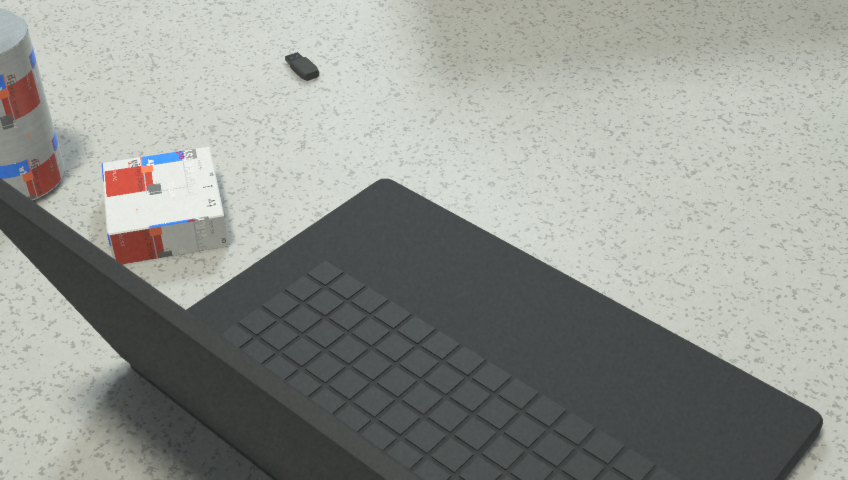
(1) What's the camera depth reading for the spot at pixel (645, 326)? (in centimeters)
Solution: 66.3 cm
(2) Say how far the box at (163, 206) is from the laptop at (424, 357). (in centimeters)
Solution: 20.9 cm
(3) Which is further off, the USB stick at (302, 66) or the box at (163, 206)?
Solution: The USB stick
(4) How far does the camera sit from the laptop at (424, 357)? (in centimeters)
Solution: 64.3 cm
(5) Is the spot at pixel (530, 385) out past 34 cm from the camera?
Solution: Yes
(6) I'd like the distance from the camera to the spot at pixel (116, 354). (in centimeters)
Solution: 66.3 cm
(7) How far would I have to move to get from the USB stick at (302, 66) to the spot at pixel (116, 258) in a straight line? (in centimeters)
Solution: 25.0 cm
(8) Which is closest to the camera between the spot at pixel (116, 258) and the spot at pixel (304, 63)?
Solution: The spot at pixel (116, 258)
